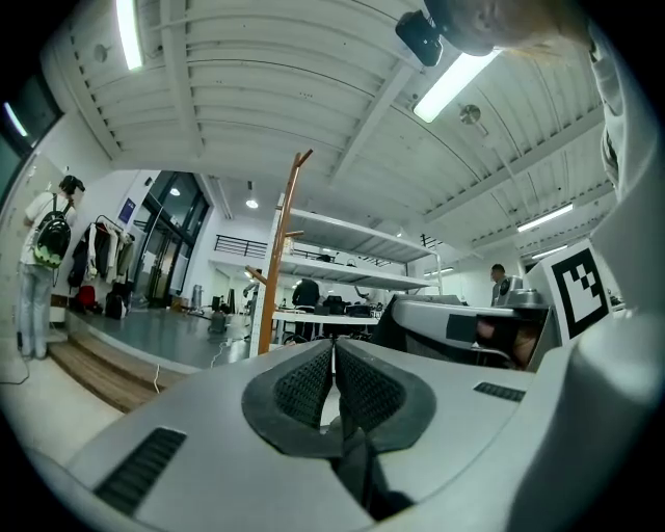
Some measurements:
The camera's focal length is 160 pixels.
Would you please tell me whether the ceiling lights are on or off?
The ceiling lights are on.
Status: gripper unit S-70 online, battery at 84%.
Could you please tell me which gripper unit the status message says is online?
The status message says gripper unit S-70 is online.
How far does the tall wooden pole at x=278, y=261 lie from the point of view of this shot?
0.47 m
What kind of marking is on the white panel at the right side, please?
It has a black-and-white square marker pattern, like a fiducial tag.
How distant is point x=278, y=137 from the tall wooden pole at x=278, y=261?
1.88 m
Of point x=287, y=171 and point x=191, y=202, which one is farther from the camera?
point x=191, y=202
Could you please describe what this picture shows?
A wide fisheye view from a gripper shows a large white-ceilinged indoor space with a wooden coat stand, white shelving, hanging clothes and a few people.
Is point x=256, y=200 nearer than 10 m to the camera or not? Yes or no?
yes
